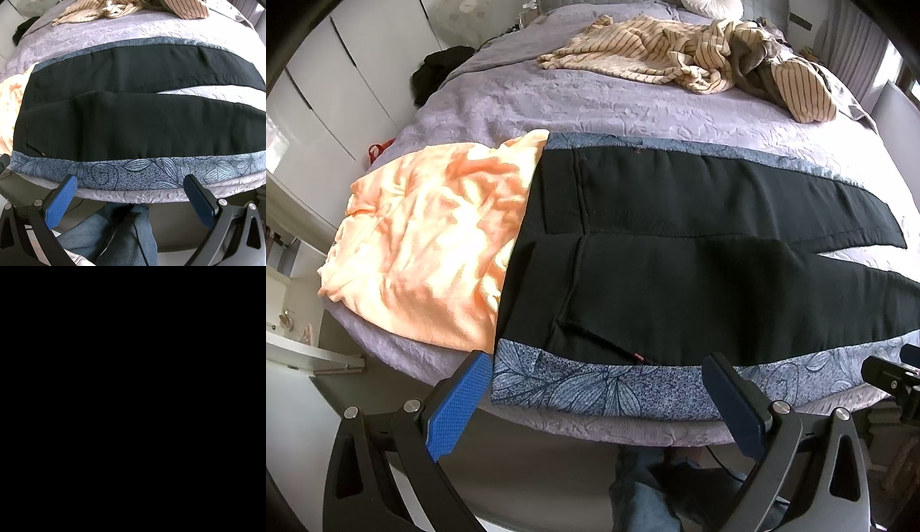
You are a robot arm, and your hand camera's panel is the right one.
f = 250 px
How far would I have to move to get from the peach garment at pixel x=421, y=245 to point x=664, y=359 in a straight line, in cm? Approx. 34.8 cm
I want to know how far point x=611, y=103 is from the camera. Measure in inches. Approx. 15.3 in
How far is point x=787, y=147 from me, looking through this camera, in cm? Approx. 33.2 cm
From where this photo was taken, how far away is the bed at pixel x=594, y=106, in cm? Approx. 39.2 cm
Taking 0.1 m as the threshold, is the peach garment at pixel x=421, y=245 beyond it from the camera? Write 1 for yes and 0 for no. 1
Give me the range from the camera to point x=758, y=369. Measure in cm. Approx. 19.9 cm
